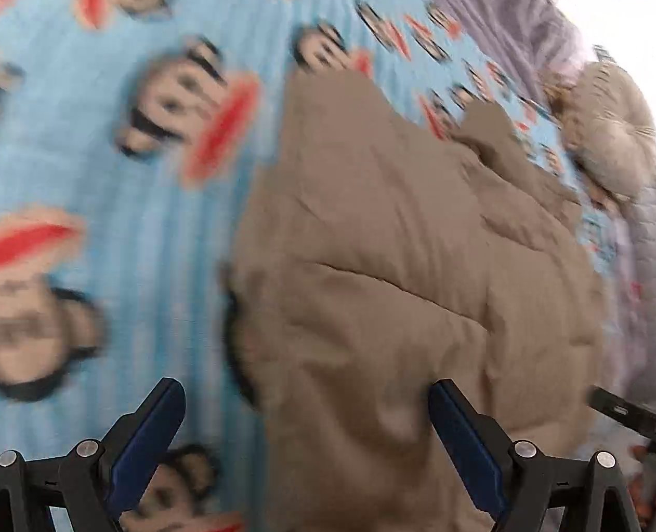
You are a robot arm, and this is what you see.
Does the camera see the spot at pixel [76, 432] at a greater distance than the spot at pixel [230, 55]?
no
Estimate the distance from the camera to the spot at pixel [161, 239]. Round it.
12 cm
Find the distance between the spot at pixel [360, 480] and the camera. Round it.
11 cm
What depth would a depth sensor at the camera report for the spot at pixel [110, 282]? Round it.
10 cm
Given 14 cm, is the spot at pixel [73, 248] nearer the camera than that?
yes
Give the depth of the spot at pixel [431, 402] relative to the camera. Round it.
12 cm
